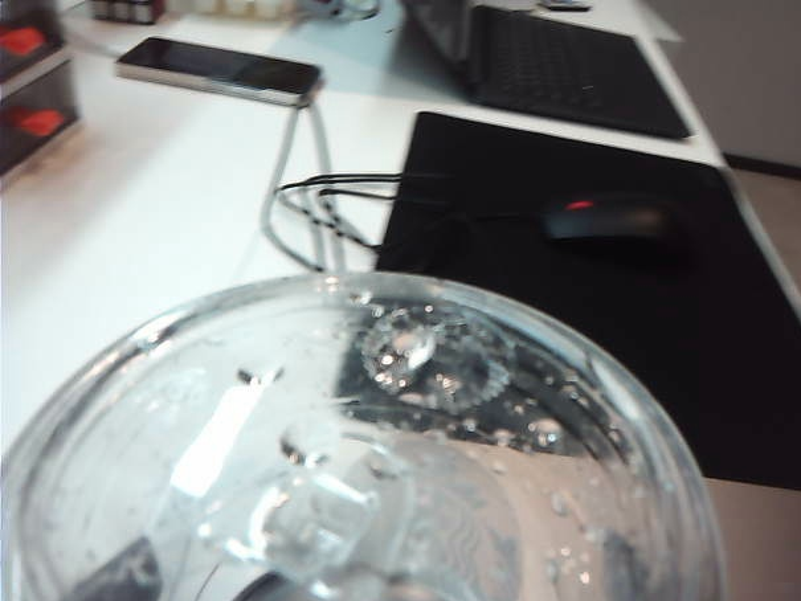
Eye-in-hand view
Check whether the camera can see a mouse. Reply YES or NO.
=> YES
